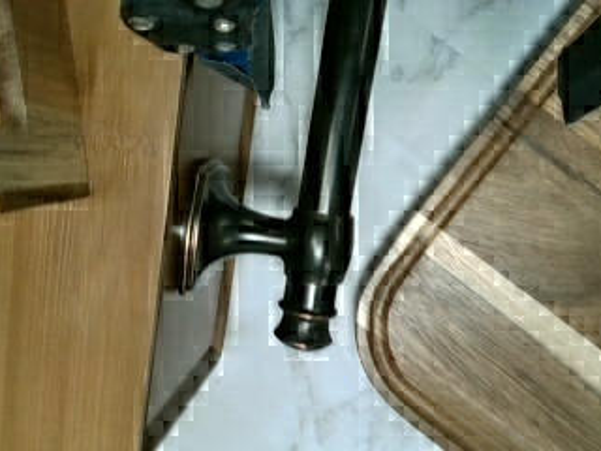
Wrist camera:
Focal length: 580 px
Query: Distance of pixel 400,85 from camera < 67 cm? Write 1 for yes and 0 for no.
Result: 1
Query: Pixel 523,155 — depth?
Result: About 27.4 cm
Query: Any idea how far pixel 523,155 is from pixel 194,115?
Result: About 16.1 cm
